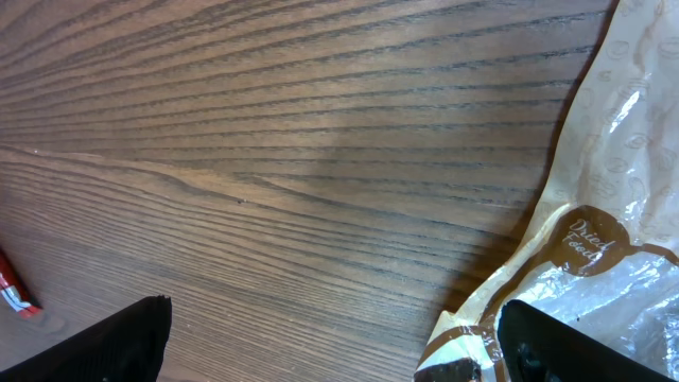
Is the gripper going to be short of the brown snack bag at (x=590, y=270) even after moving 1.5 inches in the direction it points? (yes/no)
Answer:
No.
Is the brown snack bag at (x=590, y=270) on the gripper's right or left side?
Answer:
Right.
